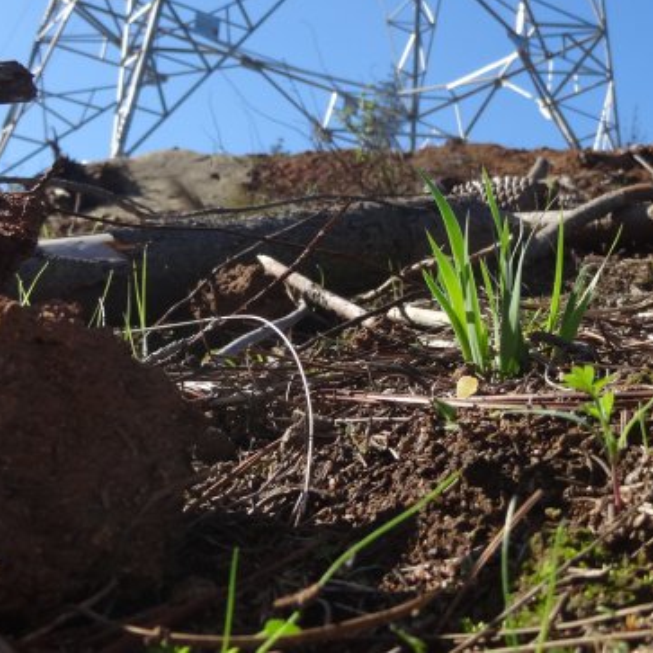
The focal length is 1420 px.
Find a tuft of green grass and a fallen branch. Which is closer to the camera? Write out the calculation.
Tuft of green grass: at (500, 290), depth ≈ 83.2 cm
Fallen branch: at (339, 301), depth ≈ 106.5 cm
Depths: 83.2 < 106.5
Closer: tuft of green grass
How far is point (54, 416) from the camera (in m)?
0.64
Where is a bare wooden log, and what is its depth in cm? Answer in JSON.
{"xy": [276, 234], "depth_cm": 123.2}
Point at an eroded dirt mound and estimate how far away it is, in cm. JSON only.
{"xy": [20, 466], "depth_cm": 62.4}
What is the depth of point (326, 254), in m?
1.32
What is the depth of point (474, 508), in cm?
68.5
